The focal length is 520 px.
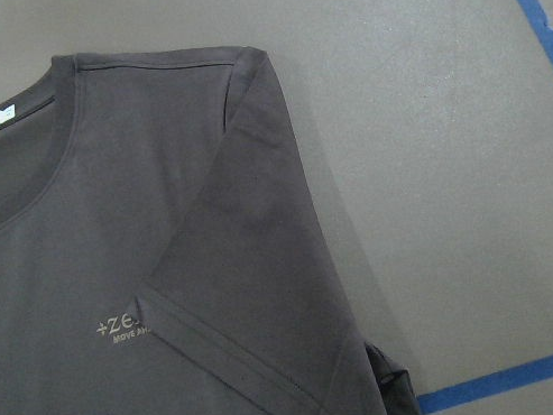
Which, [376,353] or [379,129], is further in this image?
[379,129]

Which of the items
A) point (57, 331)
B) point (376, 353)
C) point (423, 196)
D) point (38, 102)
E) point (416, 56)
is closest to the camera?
point (376, 353)

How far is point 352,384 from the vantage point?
278mm

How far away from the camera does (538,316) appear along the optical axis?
26.8 cm

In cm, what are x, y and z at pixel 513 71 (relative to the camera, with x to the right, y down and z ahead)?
(13.8, -8.0, 30.3)

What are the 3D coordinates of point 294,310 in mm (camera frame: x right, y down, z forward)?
(11, 60, 303)

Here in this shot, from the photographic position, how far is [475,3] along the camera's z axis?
0.32 m

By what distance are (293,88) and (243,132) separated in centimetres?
4.4

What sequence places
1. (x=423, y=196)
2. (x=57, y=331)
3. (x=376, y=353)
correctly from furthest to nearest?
1. (x=57, y=331)
2. (x=423, y=196)
3. (x=376, y=353)

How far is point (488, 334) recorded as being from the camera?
0.27 meters

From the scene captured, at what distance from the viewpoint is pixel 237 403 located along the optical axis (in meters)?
0.30

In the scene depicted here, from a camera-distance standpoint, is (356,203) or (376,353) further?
(356,203)

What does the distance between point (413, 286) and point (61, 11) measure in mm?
342

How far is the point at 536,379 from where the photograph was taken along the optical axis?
26.2cm

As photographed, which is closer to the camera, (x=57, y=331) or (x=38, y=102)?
(x=57, y=331)

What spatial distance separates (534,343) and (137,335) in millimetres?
229

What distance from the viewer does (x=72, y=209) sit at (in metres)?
0.36

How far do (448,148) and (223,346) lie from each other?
176 mm

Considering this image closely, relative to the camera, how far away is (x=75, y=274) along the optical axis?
351 mm

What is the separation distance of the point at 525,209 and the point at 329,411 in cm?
15.3

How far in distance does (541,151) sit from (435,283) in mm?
94

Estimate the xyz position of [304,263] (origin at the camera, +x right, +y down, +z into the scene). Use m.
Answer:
(0.017, 0.033, 0.309)

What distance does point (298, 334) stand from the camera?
0.30 meters
